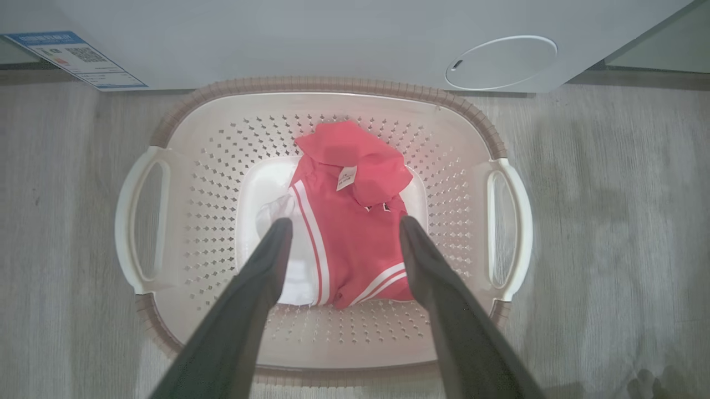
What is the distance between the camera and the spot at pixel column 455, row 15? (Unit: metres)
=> 0.233 m
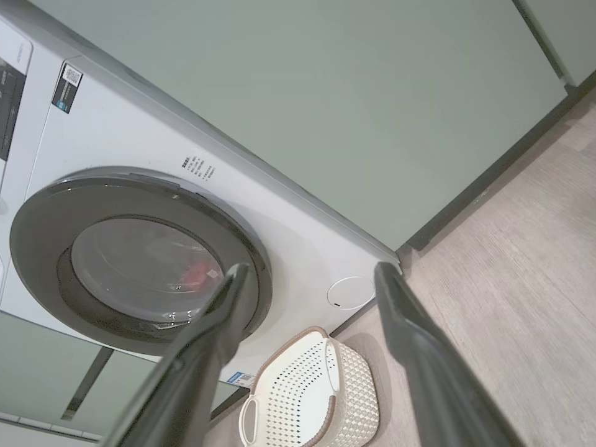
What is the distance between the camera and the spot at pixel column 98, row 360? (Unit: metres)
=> 0.836 m
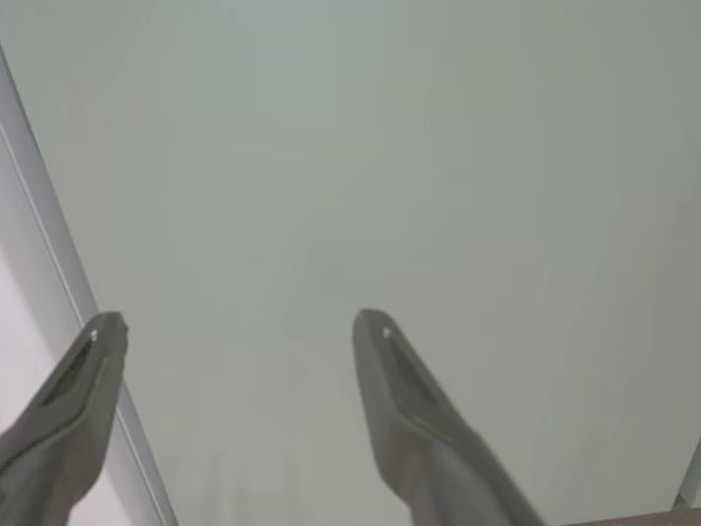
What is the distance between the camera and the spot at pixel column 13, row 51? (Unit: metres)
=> 0.247 m
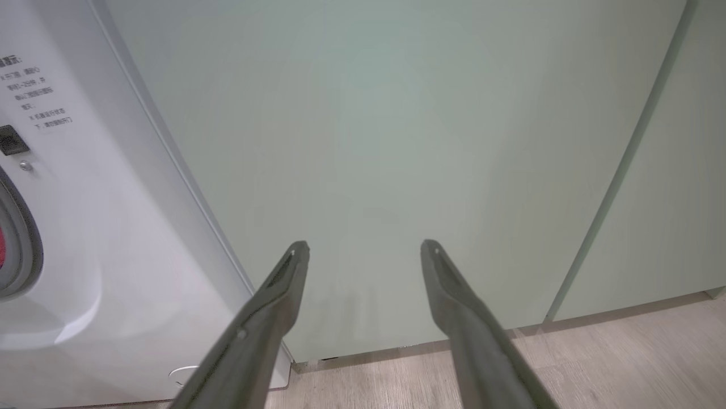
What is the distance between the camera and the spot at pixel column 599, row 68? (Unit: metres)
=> 0.220 m
